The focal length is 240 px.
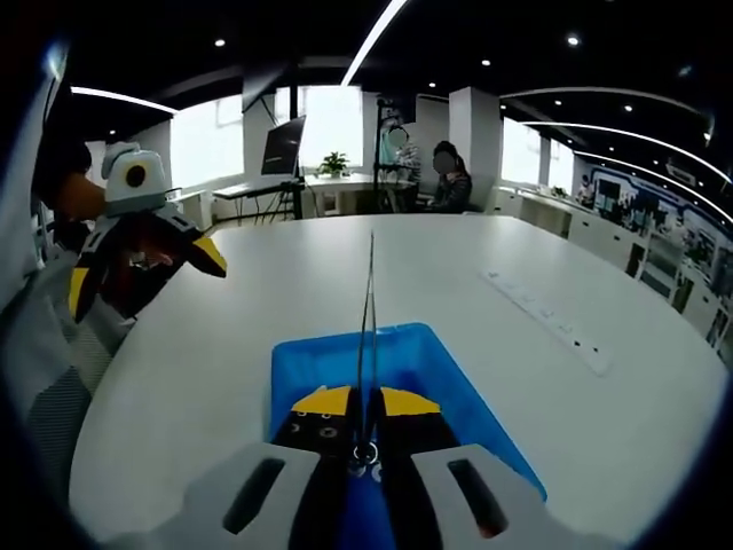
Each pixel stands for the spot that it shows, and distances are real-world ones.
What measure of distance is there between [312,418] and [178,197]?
4801mm

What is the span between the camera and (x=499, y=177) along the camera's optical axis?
398.0 cm

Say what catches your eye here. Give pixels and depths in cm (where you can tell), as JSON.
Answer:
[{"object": "container", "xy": [307, 371], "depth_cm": 17.4}, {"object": "tweezers", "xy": [369, 311]}]

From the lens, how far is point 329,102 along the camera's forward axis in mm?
3464

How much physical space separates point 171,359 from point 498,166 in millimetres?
4912

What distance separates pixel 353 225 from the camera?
666 millimetres

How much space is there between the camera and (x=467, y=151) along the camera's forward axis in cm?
347.6

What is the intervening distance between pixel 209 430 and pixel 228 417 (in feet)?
0.072

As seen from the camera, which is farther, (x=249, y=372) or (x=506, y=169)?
(x=506, y=169)

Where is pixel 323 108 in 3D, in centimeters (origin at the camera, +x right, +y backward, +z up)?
(-78.3, -348.7, 305.9)

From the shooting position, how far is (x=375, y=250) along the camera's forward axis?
0.486 metres

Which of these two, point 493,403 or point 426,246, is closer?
point 493,403

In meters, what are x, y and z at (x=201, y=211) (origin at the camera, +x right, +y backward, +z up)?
(-2.827, -3.294, 1.161)

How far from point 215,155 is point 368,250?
4626 millimetres

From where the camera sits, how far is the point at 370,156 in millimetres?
4086

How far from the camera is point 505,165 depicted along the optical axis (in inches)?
162.72

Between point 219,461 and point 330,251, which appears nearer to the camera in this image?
point 219,461

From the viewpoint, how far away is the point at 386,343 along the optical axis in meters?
0.187
